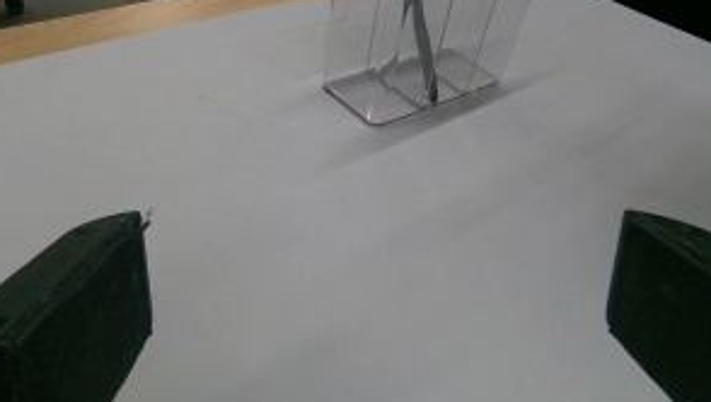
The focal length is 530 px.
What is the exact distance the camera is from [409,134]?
33.4 centimetres

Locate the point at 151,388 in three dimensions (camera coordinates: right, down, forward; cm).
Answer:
(-7.6, 7.0, 19.1)

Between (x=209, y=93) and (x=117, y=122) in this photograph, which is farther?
(x=209, y=93)

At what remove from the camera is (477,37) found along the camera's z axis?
33.8 centimetres

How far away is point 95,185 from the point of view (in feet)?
0.865

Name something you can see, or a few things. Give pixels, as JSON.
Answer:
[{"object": "clear holder", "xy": [429, 23]}]

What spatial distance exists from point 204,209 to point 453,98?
19.3 centimetres

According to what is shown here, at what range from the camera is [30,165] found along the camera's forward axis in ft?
0.878

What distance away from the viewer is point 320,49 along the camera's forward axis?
0.400 metres

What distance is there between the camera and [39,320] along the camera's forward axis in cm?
6.0

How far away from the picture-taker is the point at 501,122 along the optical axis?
1.171 ft

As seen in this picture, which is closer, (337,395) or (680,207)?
(337,395)

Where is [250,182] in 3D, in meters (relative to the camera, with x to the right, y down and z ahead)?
(-0.057, -0.010, 0.281)

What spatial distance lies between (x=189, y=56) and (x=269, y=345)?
239 mm

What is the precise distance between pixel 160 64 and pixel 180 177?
4.76 inches

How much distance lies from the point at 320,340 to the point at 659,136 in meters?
0.287

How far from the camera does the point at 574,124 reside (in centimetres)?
36.6

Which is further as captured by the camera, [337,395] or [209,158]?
[209,158]
